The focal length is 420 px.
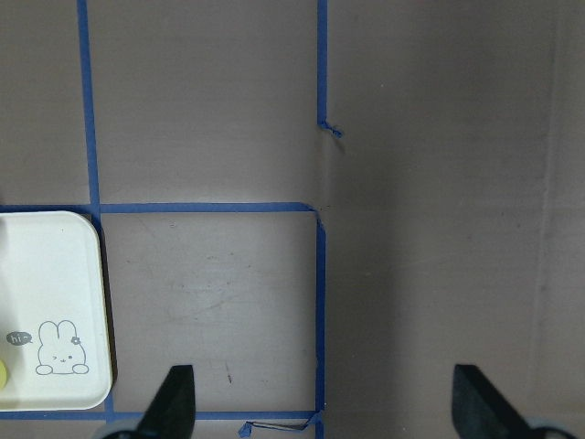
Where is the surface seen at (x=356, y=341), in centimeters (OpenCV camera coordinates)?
(6.8, 13.4, 47.3)

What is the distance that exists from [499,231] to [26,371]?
545 mm

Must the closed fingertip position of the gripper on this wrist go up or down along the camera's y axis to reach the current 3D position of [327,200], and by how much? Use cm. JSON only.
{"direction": "up", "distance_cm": 7.9}

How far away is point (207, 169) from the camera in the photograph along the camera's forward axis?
446 millimetres

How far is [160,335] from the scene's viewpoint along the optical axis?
0.471 m

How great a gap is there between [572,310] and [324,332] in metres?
0.278

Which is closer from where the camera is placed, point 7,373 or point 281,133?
point 281,133

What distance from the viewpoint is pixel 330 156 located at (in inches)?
17.49

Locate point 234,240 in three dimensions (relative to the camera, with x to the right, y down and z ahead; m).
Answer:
(-0.065, 0.021, 0.457)

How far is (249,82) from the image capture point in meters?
0.433

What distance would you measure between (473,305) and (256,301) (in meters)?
0.240

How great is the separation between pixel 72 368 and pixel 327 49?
0.443 m

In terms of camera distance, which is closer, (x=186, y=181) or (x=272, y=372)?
(x=186, y=181)

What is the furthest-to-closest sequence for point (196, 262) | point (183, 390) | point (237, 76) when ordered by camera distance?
point (196, 262) → point (237, 76) → point (183, 390)

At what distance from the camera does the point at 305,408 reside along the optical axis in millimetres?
484

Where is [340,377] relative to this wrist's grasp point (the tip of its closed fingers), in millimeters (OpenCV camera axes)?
(39, 119, 319)

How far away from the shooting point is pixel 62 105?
43.6cm

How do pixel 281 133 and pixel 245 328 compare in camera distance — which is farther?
pixel 245 328

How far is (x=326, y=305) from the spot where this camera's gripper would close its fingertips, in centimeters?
31.0

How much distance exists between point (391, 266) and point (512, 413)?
1.152 ft

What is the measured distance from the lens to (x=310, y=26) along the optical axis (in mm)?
426

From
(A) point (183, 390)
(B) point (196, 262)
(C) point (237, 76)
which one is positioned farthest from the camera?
(B) point (196, 262)

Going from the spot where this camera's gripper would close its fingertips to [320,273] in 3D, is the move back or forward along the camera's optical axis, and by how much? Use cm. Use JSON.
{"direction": "forward", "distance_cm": 30.2}

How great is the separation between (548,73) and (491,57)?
0.063 metres

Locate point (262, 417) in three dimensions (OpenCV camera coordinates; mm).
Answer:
(-37, 225, 485)

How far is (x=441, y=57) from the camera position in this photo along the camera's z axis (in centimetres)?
43.0

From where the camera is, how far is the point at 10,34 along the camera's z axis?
425 mm
